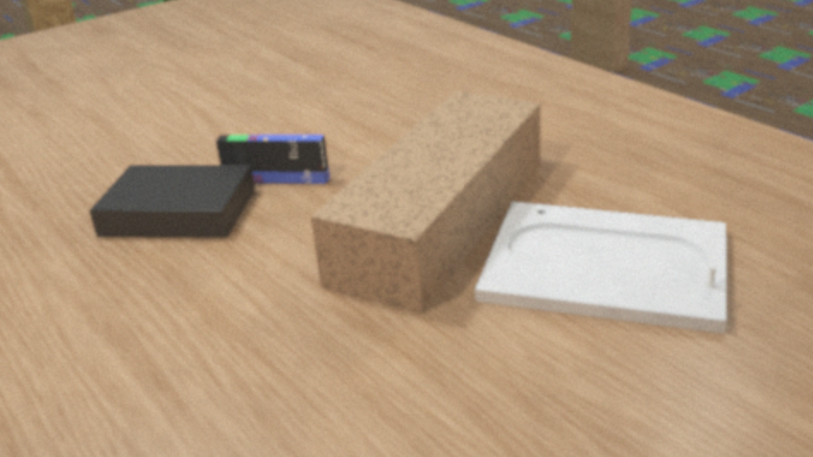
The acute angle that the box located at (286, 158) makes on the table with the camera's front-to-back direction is 79°.
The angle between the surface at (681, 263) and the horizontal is 0°.
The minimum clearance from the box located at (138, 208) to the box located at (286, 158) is 0.4 inches.
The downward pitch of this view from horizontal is 32°.
